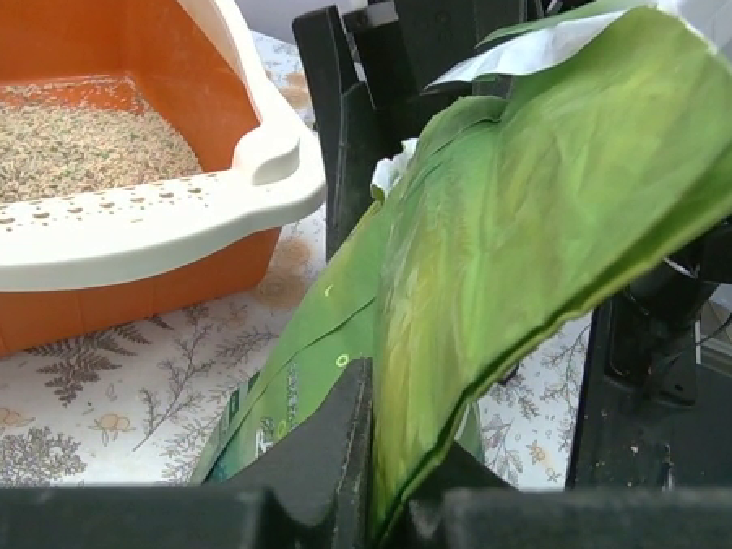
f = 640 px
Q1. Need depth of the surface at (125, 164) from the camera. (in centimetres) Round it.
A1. 51 cm

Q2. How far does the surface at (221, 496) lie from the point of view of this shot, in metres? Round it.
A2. 0.04 m

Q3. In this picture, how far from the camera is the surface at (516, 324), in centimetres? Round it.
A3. 8 cm

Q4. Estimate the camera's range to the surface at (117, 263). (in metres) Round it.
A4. 0.32 m

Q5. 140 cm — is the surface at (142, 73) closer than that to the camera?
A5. yes

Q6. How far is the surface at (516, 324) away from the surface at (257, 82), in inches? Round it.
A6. 15 in

